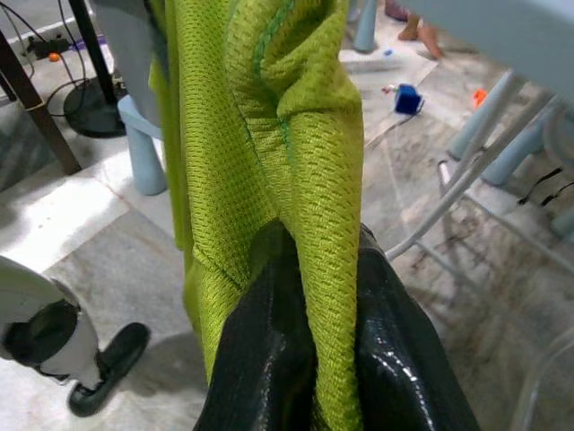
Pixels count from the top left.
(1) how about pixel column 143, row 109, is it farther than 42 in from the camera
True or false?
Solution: false
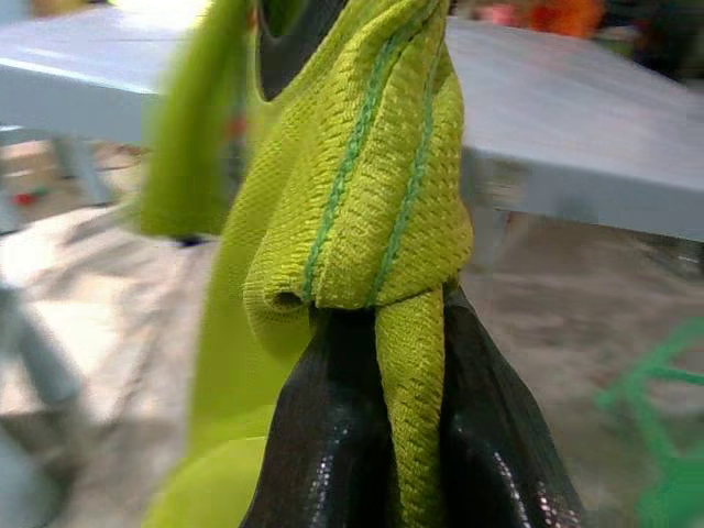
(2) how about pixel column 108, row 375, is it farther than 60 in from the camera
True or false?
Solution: false
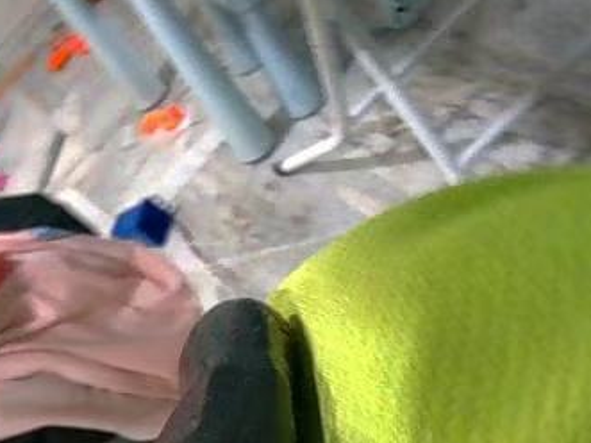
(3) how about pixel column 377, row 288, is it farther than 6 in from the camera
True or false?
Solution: false
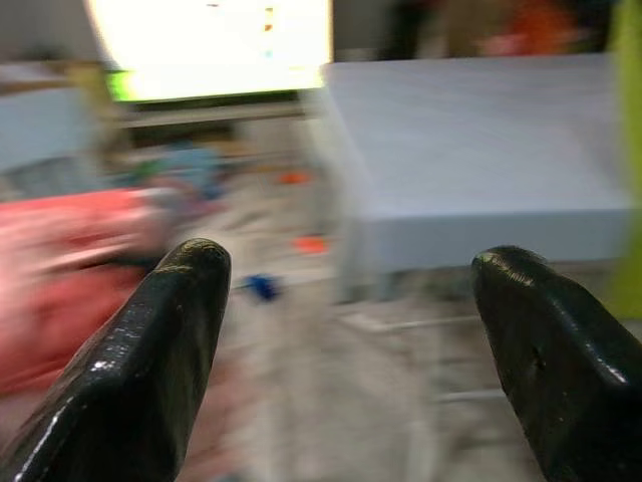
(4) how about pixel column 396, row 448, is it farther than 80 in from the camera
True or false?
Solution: false
